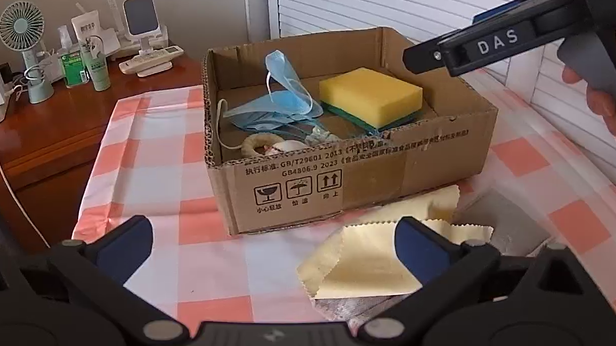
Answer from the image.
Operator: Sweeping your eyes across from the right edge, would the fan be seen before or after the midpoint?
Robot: After.
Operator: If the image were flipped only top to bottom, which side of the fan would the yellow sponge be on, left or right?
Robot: Right.
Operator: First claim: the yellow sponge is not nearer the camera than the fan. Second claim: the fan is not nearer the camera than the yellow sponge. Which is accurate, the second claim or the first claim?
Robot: The second claim.
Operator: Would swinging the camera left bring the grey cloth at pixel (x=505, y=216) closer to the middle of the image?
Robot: No.
